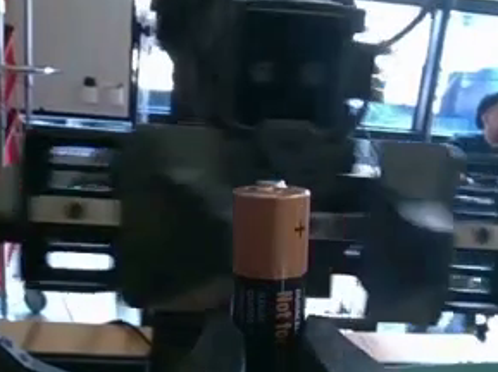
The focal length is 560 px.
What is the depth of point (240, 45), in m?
0.20
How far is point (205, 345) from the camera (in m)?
0.09
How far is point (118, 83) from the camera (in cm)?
271.7
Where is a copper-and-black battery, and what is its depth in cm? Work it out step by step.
Position in the image: (267, 204)
Opposite edges: (231, 314), (303, 315)
Span in the image = √((303 - 231)² + (315 - 314)²) = 72 px
Real span ≈ 1.3 cm
Distance = focal length · real span / span in the image = 560 · 1.3 / 72 = 10.1 cm
